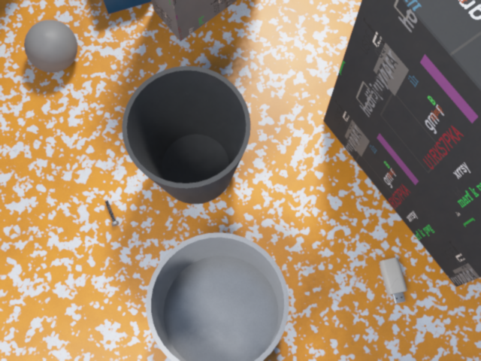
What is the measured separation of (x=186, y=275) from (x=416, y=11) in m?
0.271

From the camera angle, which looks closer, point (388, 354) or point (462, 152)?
point (462, 152)

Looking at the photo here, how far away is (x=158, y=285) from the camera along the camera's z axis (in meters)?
0.481

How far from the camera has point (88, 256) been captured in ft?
1.788

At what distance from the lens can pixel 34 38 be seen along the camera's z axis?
547 millimetres

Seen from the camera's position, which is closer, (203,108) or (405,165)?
(405,165)

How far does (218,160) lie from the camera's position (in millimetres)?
559

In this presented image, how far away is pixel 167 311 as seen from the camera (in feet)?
1.741

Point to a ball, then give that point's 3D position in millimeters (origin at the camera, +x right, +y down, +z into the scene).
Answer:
(50, 46), at (-140, -99, 546)

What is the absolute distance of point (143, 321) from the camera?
53.3 cm

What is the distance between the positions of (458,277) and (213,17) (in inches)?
10.82

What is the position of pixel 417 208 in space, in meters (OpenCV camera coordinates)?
(0.121, 0.019, 0.507)

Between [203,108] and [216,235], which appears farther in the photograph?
[203,108]

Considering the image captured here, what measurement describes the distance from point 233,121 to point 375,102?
10.1 centimetres

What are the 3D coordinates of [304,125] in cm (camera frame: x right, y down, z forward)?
(4.9, -4.2, 57.0)

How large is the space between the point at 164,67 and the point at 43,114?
0.100 m

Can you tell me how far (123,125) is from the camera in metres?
0.466

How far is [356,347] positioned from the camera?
528 millimetres
